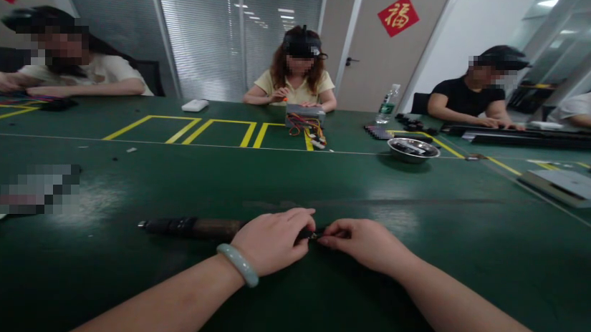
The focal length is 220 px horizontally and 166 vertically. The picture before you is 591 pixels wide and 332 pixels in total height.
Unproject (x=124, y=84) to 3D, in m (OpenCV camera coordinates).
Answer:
(-0.829, -0.532, 1.078)

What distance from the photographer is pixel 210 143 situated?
0.70 m

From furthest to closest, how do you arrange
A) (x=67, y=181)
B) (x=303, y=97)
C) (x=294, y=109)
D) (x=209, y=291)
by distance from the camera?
(x=303, y=97) > (x=294, y=109) > (x=67, y=181) > (x=209, y=291)

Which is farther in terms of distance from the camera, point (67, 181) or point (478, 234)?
point (67, 181)

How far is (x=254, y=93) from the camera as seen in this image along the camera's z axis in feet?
4.00

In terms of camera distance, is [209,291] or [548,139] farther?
[548,139]

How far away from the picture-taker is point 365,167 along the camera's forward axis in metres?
0.63

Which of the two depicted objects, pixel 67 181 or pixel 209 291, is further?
pixel 67 181

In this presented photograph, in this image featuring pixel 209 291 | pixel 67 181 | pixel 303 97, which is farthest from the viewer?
pixel 303 97

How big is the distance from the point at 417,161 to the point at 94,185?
84.8 centimetres

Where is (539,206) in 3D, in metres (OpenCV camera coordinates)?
(0.598, 0.133, 0.526)

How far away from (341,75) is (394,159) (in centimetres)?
251.5

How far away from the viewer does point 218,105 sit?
1.15m

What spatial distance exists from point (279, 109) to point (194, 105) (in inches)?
18.25

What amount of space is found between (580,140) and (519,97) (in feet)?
22.55

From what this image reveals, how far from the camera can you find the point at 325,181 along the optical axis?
552 mm

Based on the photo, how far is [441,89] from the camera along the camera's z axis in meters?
1.30

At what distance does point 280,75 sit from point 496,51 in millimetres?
1078

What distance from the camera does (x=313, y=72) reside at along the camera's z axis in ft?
3.49

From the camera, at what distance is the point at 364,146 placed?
76.0 cm

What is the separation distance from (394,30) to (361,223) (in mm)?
2917

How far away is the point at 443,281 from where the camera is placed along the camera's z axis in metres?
0.26

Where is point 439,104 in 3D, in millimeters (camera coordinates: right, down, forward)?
(828, -467, 1204)
